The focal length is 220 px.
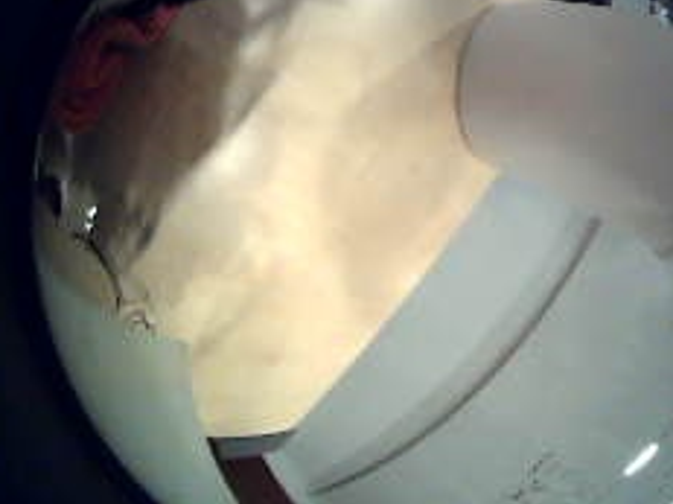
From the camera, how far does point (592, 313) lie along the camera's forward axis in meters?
0.299

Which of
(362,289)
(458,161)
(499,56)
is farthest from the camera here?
(362,289)

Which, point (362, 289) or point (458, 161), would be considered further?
point (362, 289)

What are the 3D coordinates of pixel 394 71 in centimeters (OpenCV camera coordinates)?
(2.6, -10.8, 10.1)

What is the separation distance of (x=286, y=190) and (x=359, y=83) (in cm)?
7.5

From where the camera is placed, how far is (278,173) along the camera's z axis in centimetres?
12.2

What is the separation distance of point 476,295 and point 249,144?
0.667 metres

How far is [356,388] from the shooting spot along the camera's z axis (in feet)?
2.718

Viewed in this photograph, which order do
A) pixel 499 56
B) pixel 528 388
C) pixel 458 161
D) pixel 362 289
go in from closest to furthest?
pixel 499 56 → pixel 458 161 → pixel 362 289 → pixel 528 388

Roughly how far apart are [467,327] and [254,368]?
0.588 m

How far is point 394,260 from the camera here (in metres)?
0.214

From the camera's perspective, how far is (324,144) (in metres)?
0.120

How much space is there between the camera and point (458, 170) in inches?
6.84

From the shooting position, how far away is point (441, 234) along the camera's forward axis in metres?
0.224

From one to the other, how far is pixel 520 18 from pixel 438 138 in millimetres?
111

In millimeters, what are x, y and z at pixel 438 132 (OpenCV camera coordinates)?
(74, -93, 139)

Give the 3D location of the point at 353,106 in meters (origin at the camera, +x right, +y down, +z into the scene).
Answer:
(0.004, -0.082, 0.110)

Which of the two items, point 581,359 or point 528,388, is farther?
point 528,388

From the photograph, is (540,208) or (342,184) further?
(540,208)

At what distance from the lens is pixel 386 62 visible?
9.7 cm

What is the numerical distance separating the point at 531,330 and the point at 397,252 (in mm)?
552

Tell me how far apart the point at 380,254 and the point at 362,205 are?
0.059 meters

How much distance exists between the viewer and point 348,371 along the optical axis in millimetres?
872
